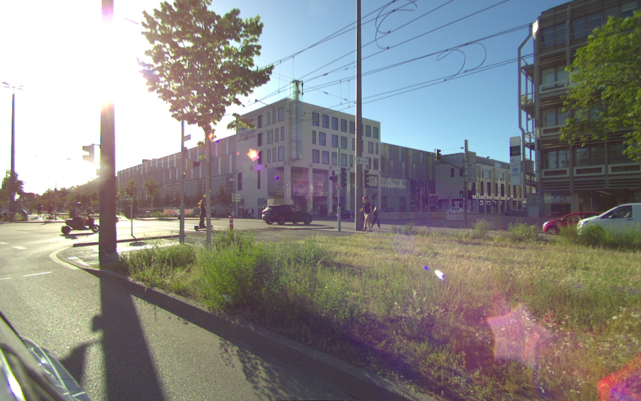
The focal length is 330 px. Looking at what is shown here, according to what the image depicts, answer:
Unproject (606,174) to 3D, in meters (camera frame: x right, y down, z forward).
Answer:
(25.39, -2.11, 29.03)

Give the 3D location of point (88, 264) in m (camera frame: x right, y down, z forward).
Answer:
(-5.65, 1.59, 8.29)

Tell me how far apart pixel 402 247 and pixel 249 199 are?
59.8m

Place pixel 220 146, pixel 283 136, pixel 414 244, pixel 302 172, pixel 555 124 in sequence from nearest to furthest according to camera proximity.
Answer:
pixel 414 244
pixel 555 124
pixel 283 136
pixel 302 172
pixel 220 146

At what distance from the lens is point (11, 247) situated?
41.5ft

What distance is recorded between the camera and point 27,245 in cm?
1310

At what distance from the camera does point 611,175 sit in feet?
97.1

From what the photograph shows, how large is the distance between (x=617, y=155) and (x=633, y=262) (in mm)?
35505

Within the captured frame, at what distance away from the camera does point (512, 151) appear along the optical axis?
35.8 m

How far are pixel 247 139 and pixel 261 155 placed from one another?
19.3 ft

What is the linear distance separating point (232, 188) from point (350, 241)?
64.3 meters

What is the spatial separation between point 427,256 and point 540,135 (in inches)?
1249

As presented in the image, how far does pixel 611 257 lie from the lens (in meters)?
8.19

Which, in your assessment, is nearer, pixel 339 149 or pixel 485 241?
pixel 485 241

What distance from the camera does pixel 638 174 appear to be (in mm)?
28352

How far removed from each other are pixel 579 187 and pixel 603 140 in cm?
446

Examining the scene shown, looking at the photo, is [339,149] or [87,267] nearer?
[87,267]

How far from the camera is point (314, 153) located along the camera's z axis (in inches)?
2516

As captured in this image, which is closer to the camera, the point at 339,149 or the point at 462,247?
the point at 462,247

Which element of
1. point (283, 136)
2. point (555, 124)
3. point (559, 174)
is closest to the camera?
point (559, 174)

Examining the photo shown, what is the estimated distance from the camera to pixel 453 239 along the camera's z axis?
525 inches

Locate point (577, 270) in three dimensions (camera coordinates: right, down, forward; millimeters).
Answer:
(5246, 1389, 6684)

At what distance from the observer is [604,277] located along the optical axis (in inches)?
236
